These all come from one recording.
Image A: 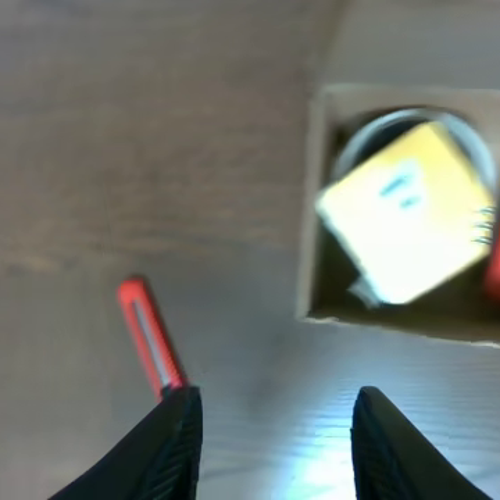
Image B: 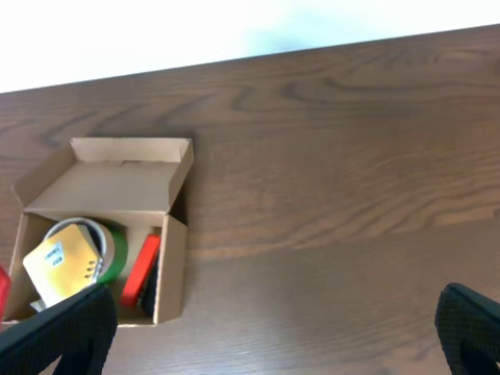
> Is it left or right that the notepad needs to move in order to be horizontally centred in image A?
left
